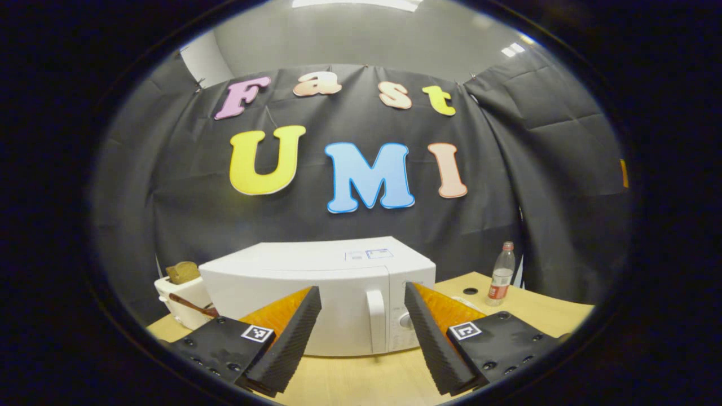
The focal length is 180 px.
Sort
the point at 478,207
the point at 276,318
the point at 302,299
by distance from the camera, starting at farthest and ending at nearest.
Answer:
the point at 478,207 → the point at 302,299 → the point at 276,318

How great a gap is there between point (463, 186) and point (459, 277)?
494 millimetres

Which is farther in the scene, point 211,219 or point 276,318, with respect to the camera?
point 211,219

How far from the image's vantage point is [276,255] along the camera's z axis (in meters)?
0.362

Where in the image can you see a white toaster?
[183, 292]

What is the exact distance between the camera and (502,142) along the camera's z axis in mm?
779

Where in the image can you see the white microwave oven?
(342, 312)

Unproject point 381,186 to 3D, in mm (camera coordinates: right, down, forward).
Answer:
(83, -97, 719)

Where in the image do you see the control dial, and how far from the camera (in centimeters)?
(404, 320), 24.8 centimeters

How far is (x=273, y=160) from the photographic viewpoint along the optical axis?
2.147 ft

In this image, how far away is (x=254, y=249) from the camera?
429 mm

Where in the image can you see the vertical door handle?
(376, 321)

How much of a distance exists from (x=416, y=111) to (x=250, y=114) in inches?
34.78

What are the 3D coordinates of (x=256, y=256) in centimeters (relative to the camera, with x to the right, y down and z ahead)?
(-23.9, 12.8, 35.4)

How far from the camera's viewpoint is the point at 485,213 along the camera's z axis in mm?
769

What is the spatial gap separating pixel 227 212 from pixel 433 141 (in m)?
1.026

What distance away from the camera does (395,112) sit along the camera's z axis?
80.9cm

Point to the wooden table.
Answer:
[366,380]

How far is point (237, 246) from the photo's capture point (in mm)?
572

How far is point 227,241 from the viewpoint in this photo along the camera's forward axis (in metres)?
0.561

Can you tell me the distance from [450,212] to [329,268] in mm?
660
